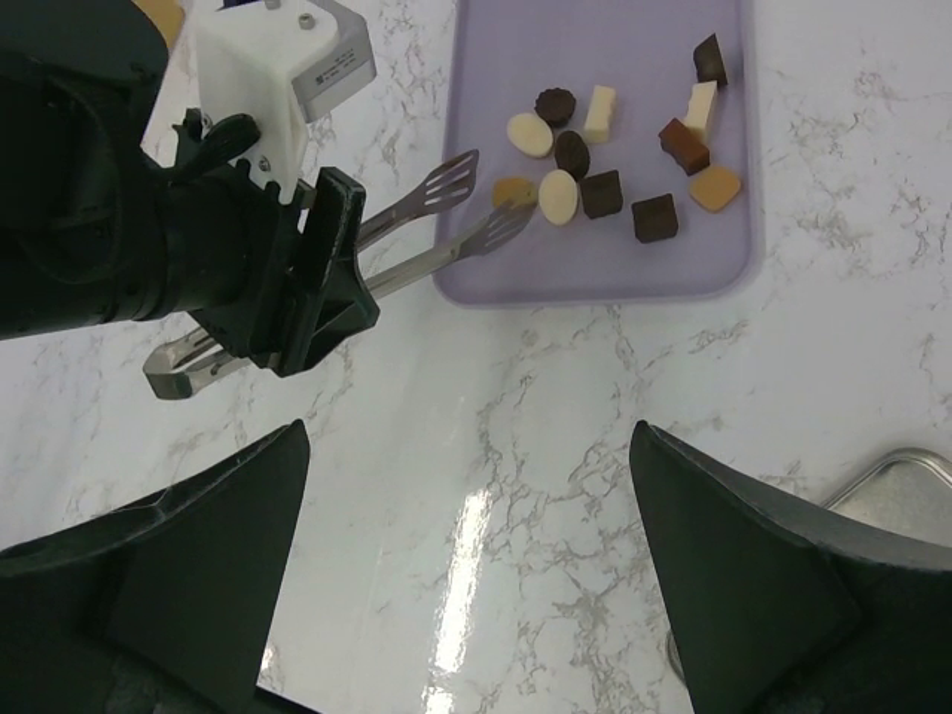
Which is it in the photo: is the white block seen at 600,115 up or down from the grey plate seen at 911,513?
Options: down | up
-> up
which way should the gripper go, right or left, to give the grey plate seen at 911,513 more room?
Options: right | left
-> left
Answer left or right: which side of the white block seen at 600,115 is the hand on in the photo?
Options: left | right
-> left
